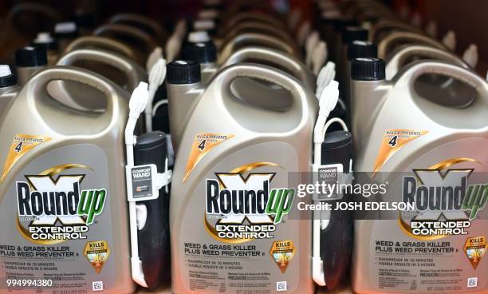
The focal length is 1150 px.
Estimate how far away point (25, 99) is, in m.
1.526
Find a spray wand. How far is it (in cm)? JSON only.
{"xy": [318, 140], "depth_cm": 151.9}
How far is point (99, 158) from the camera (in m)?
1.526
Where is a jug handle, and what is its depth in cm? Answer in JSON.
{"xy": [264, 76], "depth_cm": 154.6}
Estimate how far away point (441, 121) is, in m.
1.517
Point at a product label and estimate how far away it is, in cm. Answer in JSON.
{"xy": [394, 144], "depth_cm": 152.3}
